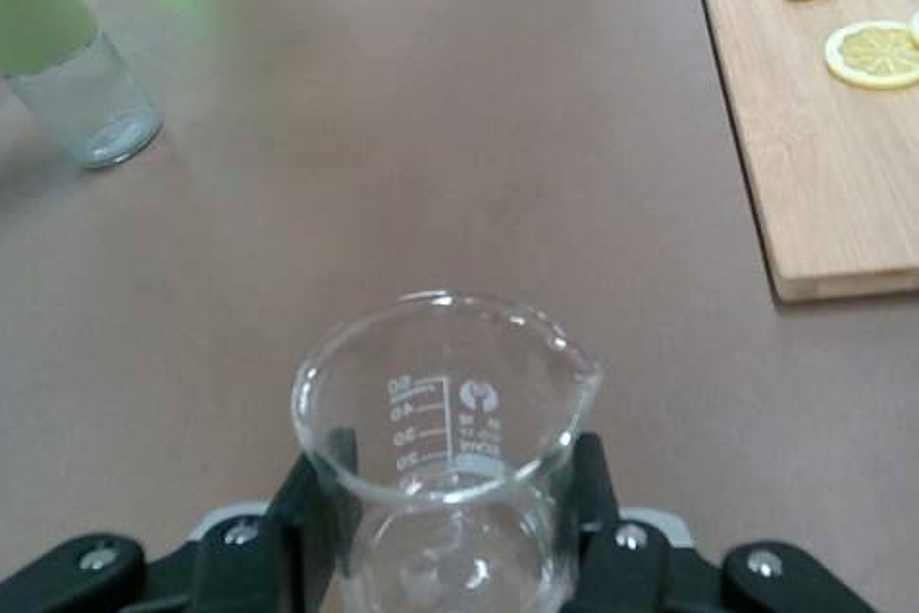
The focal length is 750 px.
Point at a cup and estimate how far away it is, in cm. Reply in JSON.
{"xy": [438, 409], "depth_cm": 17.3}
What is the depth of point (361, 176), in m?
0.462
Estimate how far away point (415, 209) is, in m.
0.427
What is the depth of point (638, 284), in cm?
35.0
